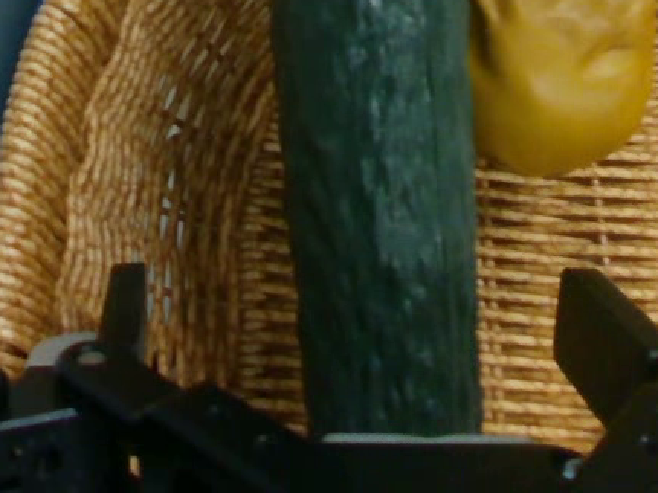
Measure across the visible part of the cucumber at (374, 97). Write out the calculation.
Actual span: about 3.6 cm
Endpoints: (280, 100), (470, 95)
Span in pixels = sqrt((470 - 280)^2 + (100 - 95)^2) = 190 px
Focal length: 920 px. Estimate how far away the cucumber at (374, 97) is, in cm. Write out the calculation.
Depth = focal length * actual span / span in pixels = 920 * 3.6 / 190 = 17.4 cm
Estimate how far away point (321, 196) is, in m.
0.17
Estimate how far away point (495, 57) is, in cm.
19.0
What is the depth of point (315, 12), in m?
0.17
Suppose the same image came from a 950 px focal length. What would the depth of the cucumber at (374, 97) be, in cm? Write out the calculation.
Depth = focal length * actual span / span in pixels = 950 * 3.6 / 190 = 18.0 cm
